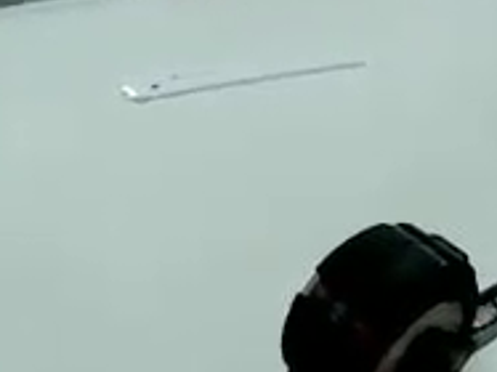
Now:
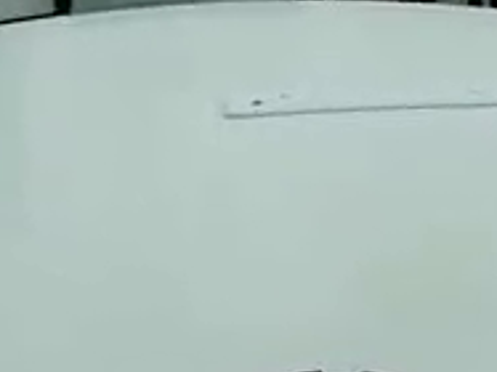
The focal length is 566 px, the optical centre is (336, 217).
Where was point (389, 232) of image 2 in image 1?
[307, 171]
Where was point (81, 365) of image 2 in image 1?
[134, 299]
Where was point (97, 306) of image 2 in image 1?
[119, 258]
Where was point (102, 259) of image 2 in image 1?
[100, 224]
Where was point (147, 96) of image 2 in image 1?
[51, 92]
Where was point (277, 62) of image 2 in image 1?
[147, 48]
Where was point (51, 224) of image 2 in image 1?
[37, 207]
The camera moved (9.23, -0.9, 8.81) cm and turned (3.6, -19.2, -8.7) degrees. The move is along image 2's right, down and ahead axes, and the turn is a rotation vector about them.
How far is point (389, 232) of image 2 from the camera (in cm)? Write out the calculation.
Match in image 1: (307, 171)
Lens distortion: small
Without the rotation = (307, 171) rotated by (-3.6, 19.2, 8.7) degrees = (505, 217)
Disparity in x = 505 − 389 = 116 px
Pixels from centre = 505 − 336 = 169 px
Depth = (focal length × move right − pixels from centre × move ahead) ÷ disparity = (566 × 9.23 − 169 × 8.81) ÷ 116 = (5224.18 − 1488.89) ÷ 116 = 3735.29 ÷ 116 = 32.2 cm
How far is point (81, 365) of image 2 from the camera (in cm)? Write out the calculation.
Match in image 1: (134, 299)
Lens distortion: too large to triangulate
Depth by eye ≈ 21.5 cm
